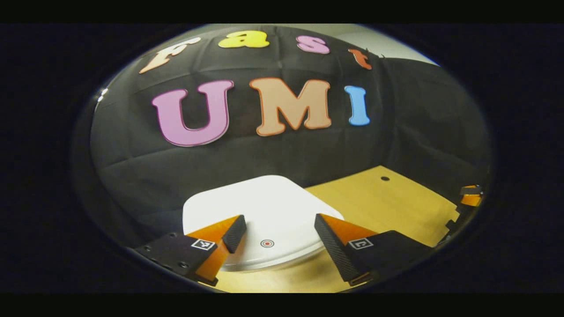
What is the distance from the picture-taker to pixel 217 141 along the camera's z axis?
18.72 inches

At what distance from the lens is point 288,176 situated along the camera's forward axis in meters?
0.641

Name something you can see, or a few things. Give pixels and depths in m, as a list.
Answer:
- smooth rounded lid [260,211]: 0.186 m

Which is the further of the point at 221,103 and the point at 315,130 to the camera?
the point at 315,130

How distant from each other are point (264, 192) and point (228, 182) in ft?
1.235

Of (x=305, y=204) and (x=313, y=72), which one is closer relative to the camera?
(x=305, y=204)

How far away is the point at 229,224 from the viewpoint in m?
0.114

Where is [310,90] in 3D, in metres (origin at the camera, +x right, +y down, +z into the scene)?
(0.120, -0.334, 0.510)

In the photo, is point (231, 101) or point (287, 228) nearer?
point (287, 228)

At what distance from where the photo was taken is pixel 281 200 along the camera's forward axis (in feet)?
0.692

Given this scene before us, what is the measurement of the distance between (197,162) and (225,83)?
1.158ft

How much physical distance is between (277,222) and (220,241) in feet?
0.307

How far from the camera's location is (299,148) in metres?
0.602

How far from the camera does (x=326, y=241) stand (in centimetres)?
10.0

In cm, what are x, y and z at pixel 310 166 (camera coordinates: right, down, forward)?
(13.9, 3.6, 65.8)

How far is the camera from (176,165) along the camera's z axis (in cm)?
44.1

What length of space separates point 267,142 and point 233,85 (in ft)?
0.939

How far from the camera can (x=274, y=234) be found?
0.466ft
